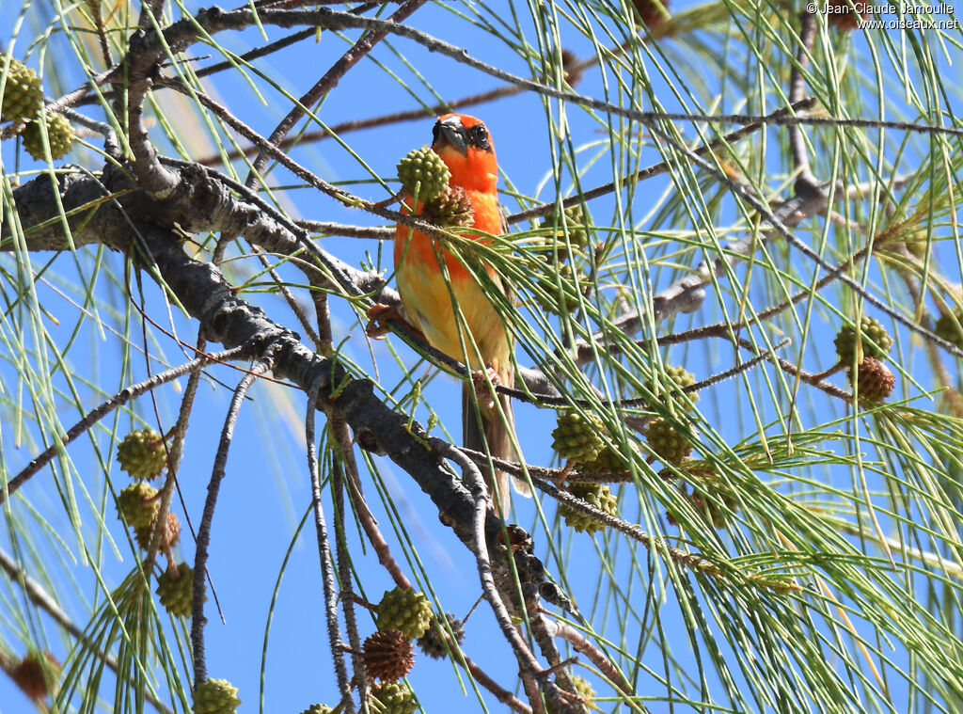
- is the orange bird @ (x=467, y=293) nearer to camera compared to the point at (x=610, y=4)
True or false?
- false
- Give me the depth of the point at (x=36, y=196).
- 42.0 centimetres
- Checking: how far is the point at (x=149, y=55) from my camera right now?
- 34.8 centimetres
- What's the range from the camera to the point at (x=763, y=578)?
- 33.4 centimetres
